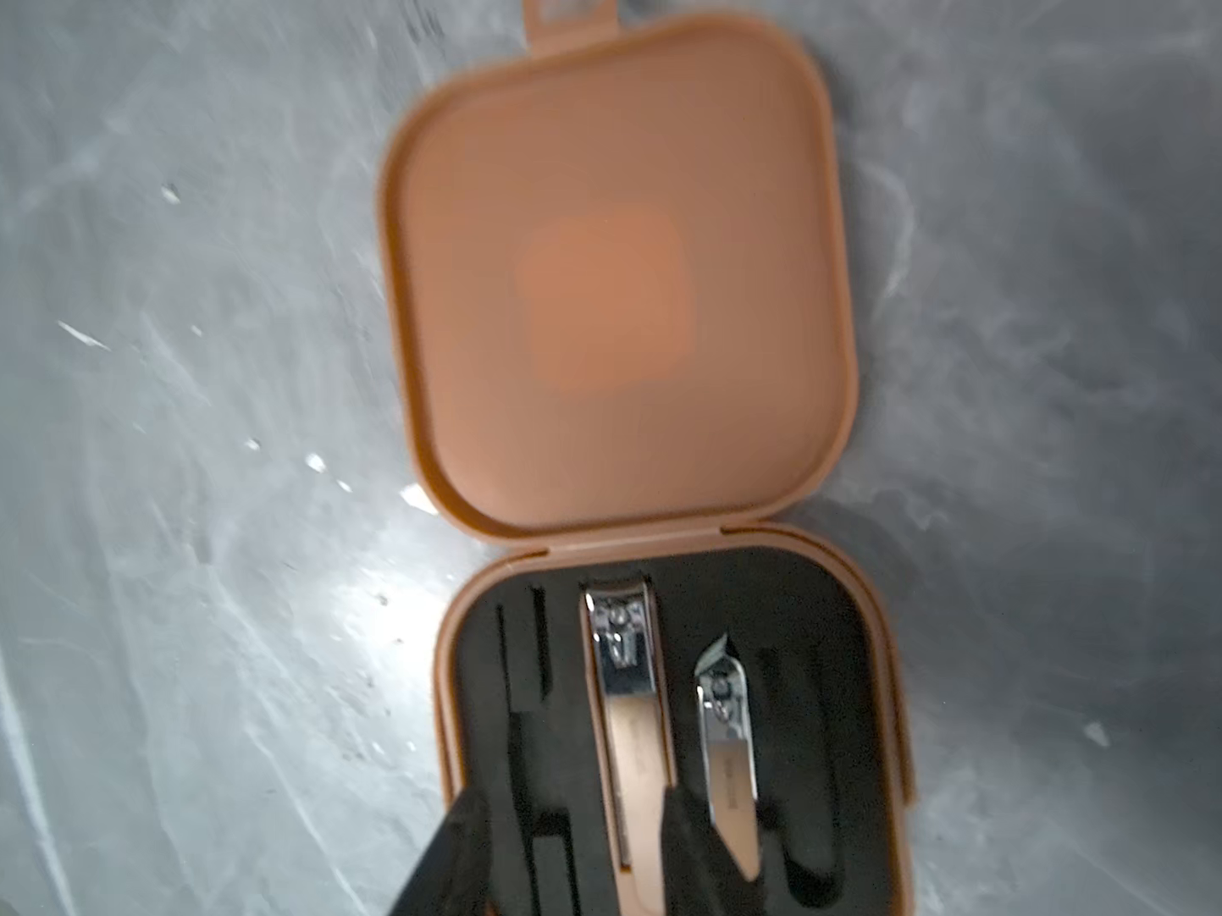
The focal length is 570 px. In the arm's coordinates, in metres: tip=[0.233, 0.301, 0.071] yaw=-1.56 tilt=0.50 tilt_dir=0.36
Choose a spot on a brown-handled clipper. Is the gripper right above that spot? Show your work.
Brown-handled clipper: at (620, 608)
Where the gripper would land: (583, 722)
Error right in the picture ≈ 0.008 m
Error up in the picture ≈ 0.027 m
Picture right, in the arm's axes = (cos(yaw), sin(yaw)) = (cos(-1.56), sin(-1.56)) = (0.011, -1.000)
Picture up, in the arm's axes = (-sin(yaw), cos(yaw)) = (1.000, 0.011)
Move = error right × picture right + error up × picture up = 0.008 × (0.011, -1.000) + 0.027 × (1.000, 0.011) = (0.027, -0.008) m
New position = tip + move = (0.233, 0.301) + (0.027, -0.008) = (0.260, 0.293) m
Distance to move = √(0.027² + (-0.008)²) = 0.028 m
Lined up (within 0.02 m)? 0.028 ≥ 0.02, so no
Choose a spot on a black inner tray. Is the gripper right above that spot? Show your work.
Black inner tray: at (761, 594)
Where the gripper would land: (583, 722)
Error right in the picture ≈ 0.040 m
Error up in the picture ≈ 0.031 m
Picture right, in the arm's axes = (cos(yaw), sin(yaw)) = (cos(-1.56), sin(-1.56)) = (0.011, -1.000)
Picture up, in the arm's axes = (-sin(yaw), cos(yaw)) = (1.000, 0.011)
Move = error right × picture right + error up × picture up = 0.040 × (0.011, -1.000) + 0.031 × (1.000, 0.011) = (0.031, -0.040) m
New position = tip + move = (0.233, 0.301) + (0.031, -0.040) = (0.264, 0.261) m
Distance to move = √(0.031² + (-0.040)²) = 0.051 m
Lined up (within 0.02 m)? 0.051 ≥ 0.02, so no
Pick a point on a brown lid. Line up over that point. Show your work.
Brown lid: at (614, 223)
Where the gripper would land: (583, 722)
Error right in the picture ≈ 0.006 m
Error up in the picture ≈ 0.112 m
Picture right, in the arm's axes = (cos(yaw), sin(yaw)) = (cos(-1.56), sin(-1.56)) = (0.011, -1.000)
Picture up, in the arm's axes = (-sin(yaw), cos(yaw)) = (1.000, 0.011)
Move = error right × picture right + error up × picture up = 0.006 × (0.011, -1.000) + 0.112 × (1.000, 0.011) = (0.112, -0.005) m
New position = tip + move = (0.233, 0.301) + (0.112, -0.005) = (0.345, 0.296) m
Distance to move = √(0.112² + (-0.005)²) = 0.112 m
Lined up before moving (within 0.02 m)? 0.112 ≥ 0.02, so no
